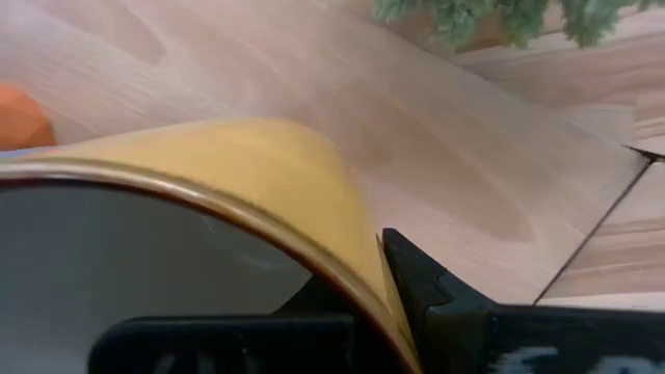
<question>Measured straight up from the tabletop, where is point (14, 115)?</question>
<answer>Its height is 2.2 cm.</answer>
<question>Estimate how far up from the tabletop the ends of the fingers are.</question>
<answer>The drop is 8.6 cm.</answer>
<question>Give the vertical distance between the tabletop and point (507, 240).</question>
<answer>It's 0.0 cm up.</answer>
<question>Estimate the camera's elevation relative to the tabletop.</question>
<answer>The camera is at 18.6 cm.</answer>
